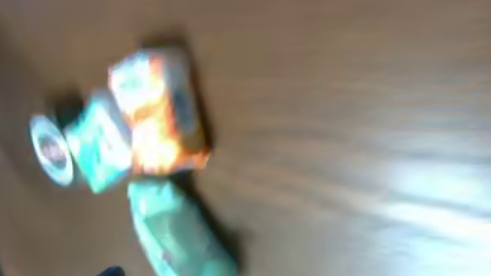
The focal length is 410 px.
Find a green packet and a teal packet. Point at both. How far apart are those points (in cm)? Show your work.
Green packet: at (194, 265), depth: about 29.8 cm
Teal packet: at (98, 133), depth: about 30.1 cm
Offset across the image: about 12.0 cm
Depth offset = 30.1 - 29.8 = 0.3 cm
Distance = sqrt(offset across the image^2 + depth offset^2) = sqrt(12.0^2 + 0.3^2) = 12.0 cm
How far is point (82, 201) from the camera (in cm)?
42.0
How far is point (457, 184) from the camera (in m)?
0.20
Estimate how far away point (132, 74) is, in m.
0.27
